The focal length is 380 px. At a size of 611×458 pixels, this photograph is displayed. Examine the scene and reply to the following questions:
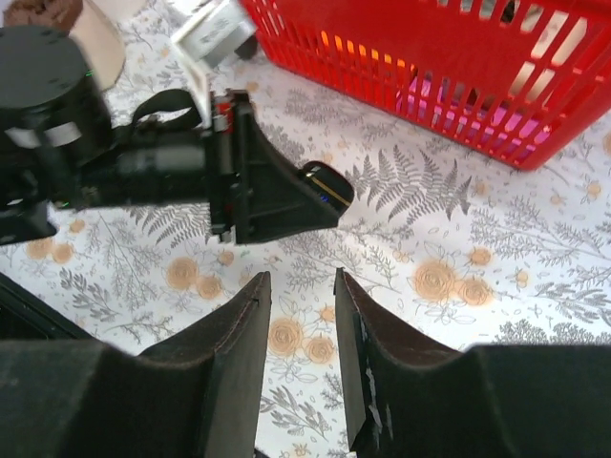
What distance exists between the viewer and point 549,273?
0.384 metres

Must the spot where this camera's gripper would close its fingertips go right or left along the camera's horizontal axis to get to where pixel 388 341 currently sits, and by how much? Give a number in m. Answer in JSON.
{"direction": "right", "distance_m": 0.019}

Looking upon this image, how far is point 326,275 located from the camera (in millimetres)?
421

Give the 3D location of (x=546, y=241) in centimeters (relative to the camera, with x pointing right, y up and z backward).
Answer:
(25.6, -0.9, -39.5)

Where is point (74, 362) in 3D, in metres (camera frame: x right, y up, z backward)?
(-0.021, -0.012, -0.033)

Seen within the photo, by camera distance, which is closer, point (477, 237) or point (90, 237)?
point (477, 237)

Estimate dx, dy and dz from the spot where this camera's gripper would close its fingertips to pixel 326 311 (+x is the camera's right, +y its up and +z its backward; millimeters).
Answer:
(23, -66, -259)

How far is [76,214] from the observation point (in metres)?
0.507

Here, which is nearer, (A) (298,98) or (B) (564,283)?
(B) (564,283)

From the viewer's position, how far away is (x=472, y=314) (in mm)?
383

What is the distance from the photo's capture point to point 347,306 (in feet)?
0.358

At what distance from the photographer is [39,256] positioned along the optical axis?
0.493 metres

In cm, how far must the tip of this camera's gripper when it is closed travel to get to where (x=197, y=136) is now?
14.5

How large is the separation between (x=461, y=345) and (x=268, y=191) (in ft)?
0.836

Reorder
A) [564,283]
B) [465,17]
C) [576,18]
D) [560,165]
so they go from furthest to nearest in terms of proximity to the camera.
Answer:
[560,165] > [564,283] > [465,17] > [576,18]

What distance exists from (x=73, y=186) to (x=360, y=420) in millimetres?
236

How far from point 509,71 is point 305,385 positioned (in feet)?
1.127

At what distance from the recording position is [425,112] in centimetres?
42.2

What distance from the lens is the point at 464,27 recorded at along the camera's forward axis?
289 millimetres

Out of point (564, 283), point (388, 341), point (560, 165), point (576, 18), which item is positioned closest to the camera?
point (388, 341)

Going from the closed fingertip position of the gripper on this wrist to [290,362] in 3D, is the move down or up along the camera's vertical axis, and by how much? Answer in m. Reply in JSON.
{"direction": "down", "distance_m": 0.117}

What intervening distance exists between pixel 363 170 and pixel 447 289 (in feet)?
0.557

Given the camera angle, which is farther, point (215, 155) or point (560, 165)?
point (560, 165)

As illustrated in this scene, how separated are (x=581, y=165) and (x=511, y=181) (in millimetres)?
79

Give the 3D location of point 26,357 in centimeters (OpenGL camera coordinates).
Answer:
(-2.5, -1.1, -3.4)

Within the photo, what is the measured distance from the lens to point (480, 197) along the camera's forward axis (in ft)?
1.386
